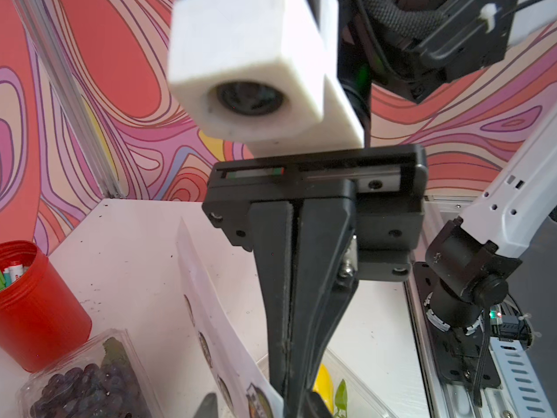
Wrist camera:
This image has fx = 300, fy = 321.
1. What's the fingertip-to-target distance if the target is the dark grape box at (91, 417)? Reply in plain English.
Approximately 321 millimeters.
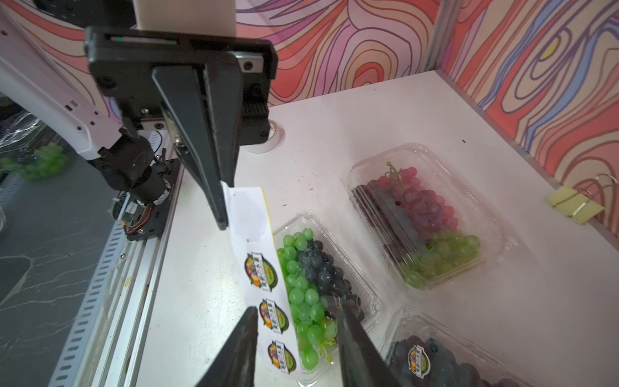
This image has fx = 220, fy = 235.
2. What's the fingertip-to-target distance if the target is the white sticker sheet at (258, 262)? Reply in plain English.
Approximately 29 millimeters.
